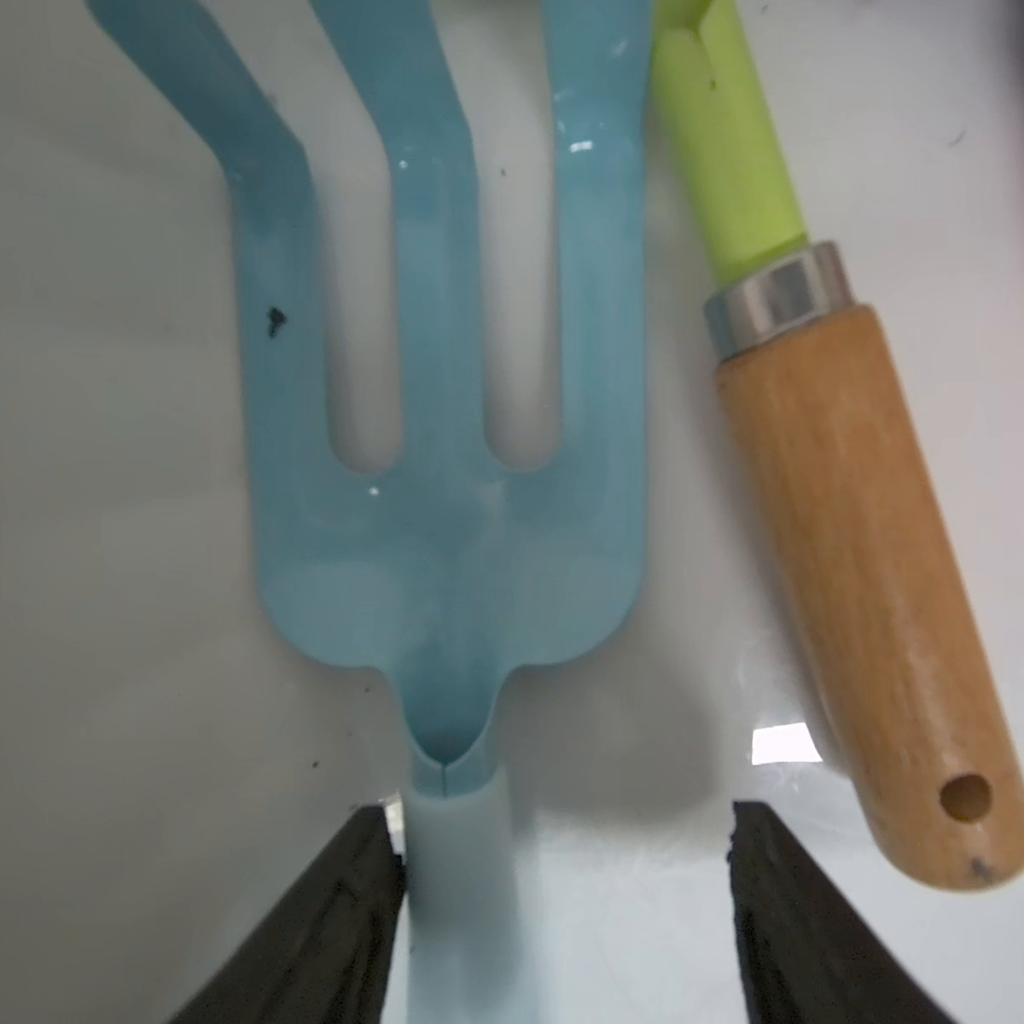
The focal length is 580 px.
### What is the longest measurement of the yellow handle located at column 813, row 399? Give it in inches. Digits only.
3.1

